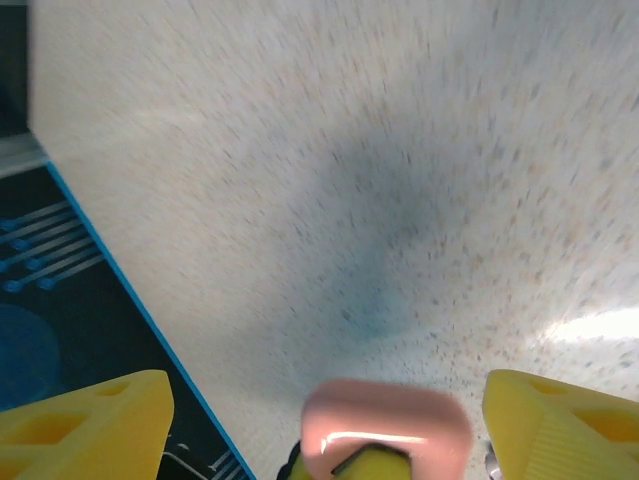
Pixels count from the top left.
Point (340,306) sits 0.296 m from the camera.
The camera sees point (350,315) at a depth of 0.294 m.
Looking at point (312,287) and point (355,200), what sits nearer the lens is point (355,200).
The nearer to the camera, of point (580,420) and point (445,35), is point (580,420).
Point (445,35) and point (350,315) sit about 0.194 m from each other.
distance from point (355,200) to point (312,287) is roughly 0.097 m
